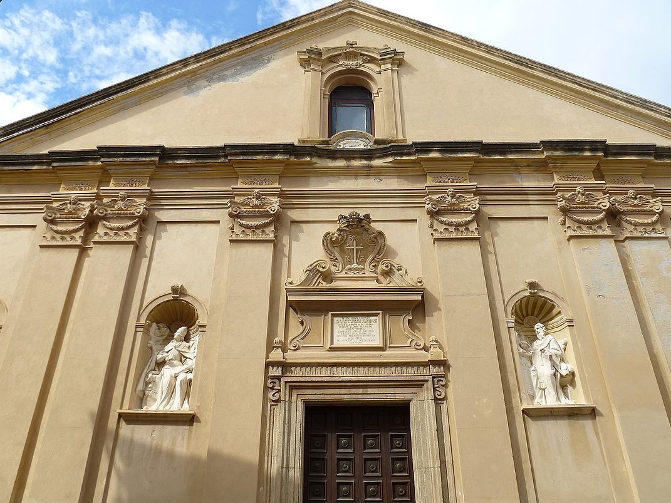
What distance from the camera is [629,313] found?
346 inches

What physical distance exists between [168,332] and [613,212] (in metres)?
7.64

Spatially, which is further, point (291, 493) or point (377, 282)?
point (377, 282)

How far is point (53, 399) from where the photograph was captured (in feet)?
27.0

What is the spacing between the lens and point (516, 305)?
9.15 meters

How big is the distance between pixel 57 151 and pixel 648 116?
36.1 ft

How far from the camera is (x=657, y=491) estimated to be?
7483 millimetres

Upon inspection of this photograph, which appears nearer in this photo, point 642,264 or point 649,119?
point 642,264

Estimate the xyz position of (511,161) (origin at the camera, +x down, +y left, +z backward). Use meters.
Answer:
(-1.59, -3.13, -10.41)

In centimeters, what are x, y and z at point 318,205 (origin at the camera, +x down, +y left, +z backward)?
(-79, 29, -1007)

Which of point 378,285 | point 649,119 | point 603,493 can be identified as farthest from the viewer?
point 649,119

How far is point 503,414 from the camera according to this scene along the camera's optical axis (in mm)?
8003

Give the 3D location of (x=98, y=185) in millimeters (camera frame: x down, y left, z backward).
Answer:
(-1167, 4199, -10318)

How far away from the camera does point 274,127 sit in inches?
440

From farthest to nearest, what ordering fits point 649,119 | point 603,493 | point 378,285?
1. point 649,119
2. point 378,285
3. point 603,493

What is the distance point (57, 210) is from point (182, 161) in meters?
2.25

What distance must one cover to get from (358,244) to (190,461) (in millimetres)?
4144

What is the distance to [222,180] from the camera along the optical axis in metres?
10.4

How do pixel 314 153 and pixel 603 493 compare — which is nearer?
pixel 603 493

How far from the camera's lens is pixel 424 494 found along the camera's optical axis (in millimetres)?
7517

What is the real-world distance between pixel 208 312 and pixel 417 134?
5.14 metres

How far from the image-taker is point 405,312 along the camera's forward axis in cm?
899

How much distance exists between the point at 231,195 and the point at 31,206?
11.7 ft
